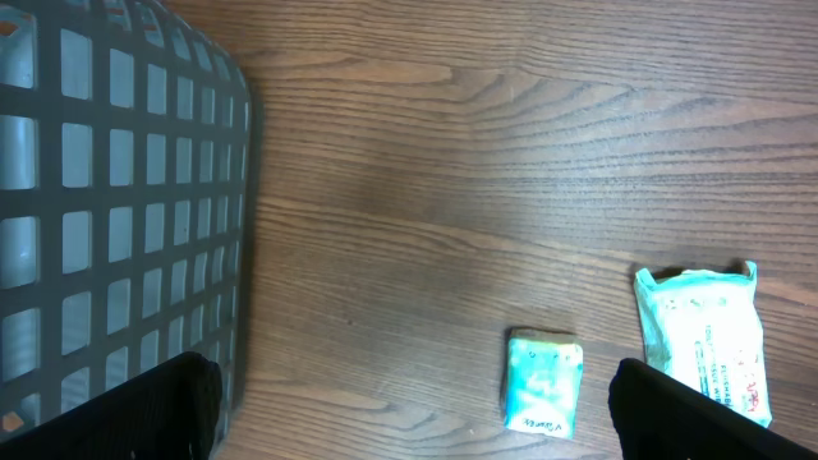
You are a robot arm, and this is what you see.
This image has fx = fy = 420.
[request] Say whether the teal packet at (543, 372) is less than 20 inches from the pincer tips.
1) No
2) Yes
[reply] 2
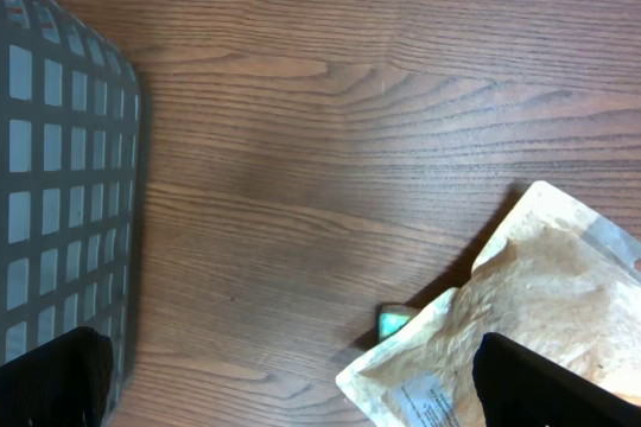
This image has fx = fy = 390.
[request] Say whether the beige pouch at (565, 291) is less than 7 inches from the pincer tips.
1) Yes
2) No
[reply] 2
